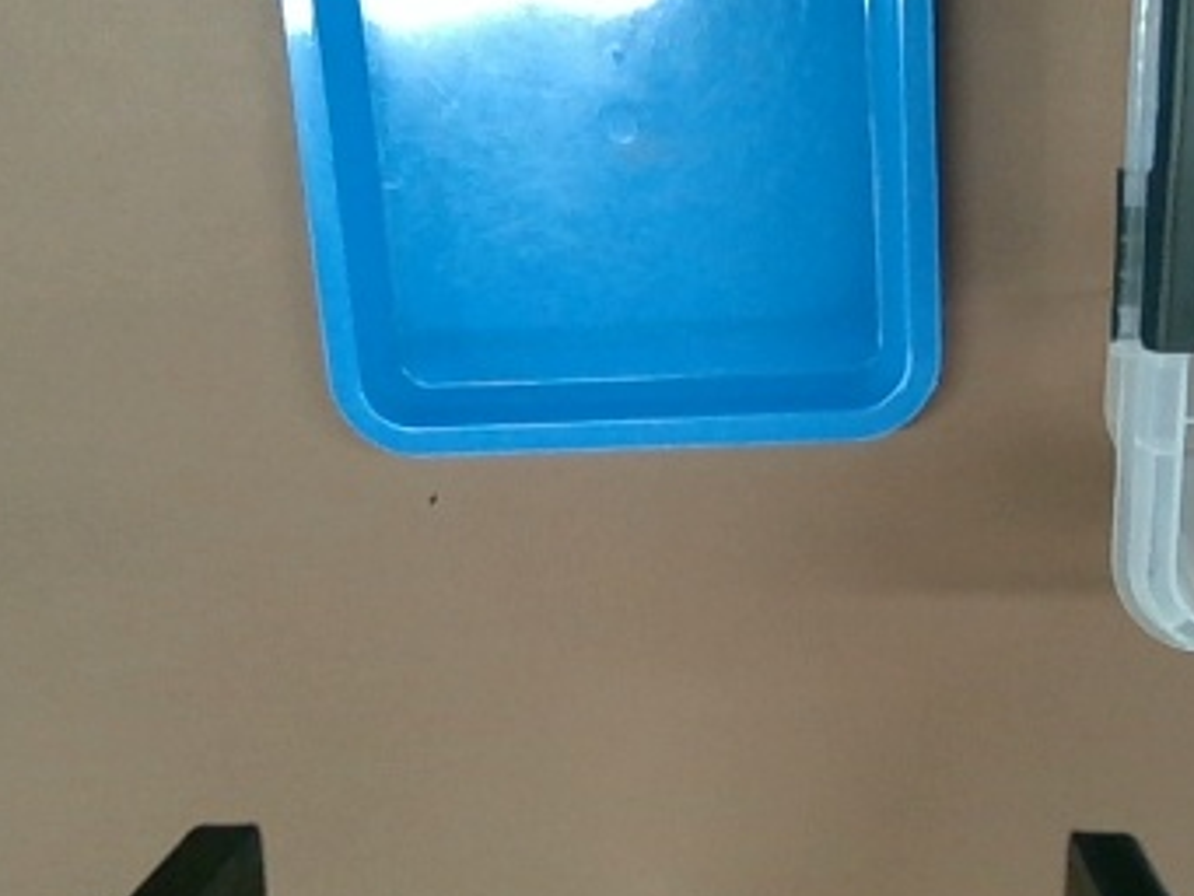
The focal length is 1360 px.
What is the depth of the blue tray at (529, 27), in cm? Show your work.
True span ~ 26.3 cm
Edge pixels: (287, 38), (927, 10)
Apparent span = sqrt((927 - 287)**2 + (38 - 10)**2) = 641 px
Distance from the camera = focal length * true span / apparent span = 1360 * 26.3 / 641 = 55.8 cm
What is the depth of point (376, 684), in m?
0.653
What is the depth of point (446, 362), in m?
0.612
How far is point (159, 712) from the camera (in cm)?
66.3
